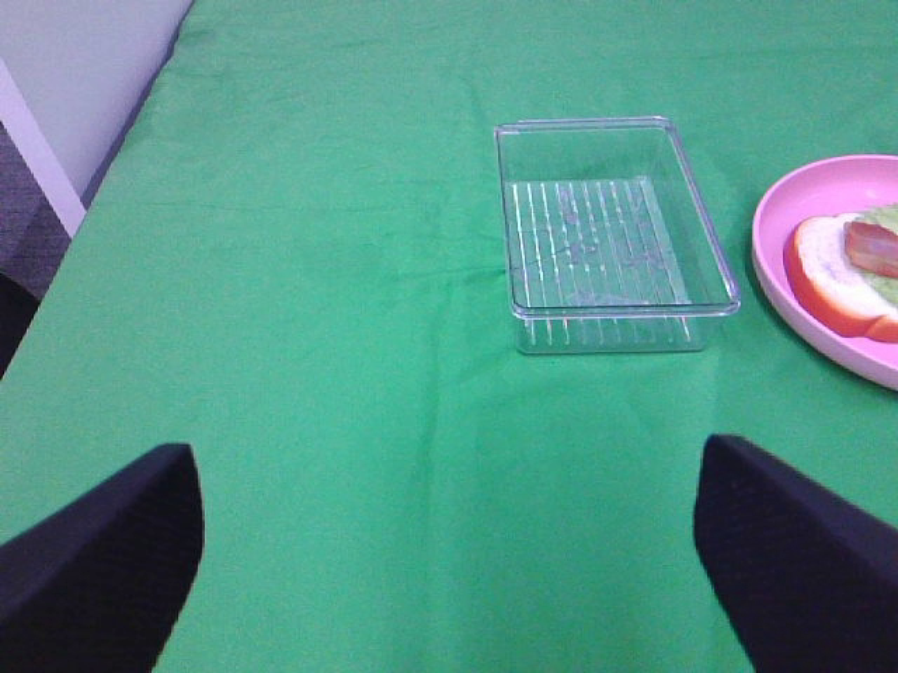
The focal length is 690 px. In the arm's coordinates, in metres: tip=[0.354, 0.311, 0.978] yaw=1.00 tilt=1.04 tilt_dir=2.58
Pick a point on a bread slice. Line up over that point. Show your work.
Bread slice: at (831, 288)
Going straight down, the gripper lands: below the image
Gap right in the image ≈ 0.246 m
Gap up in the image ≈ 0.235 m
Image right, in the arm's axes = (cos(yaw), sin(yaw)) = (cos(1.00), sin(1.00)) = (0.540, 0.841)
Image up, in the arm's axes = (-sin(yaw), cos(yaw)) = (-0.841, 0.540)
Move = gap right × image right + gap up × image up = 0.246 × (0.540, 0.841) + 0.235 × (-0.841, 0.540) = (-0.065, 0.334) m
Target = tip + move = (0.354, 0.311) + (-0.065, 0.334) = (0.289, 0.645) m
Length of the move = √((-0.065)² + 0.334²) = 0.340 m
Lined up to begin with (within 0.02 m)? 0.340 ≥ 0.02, so no
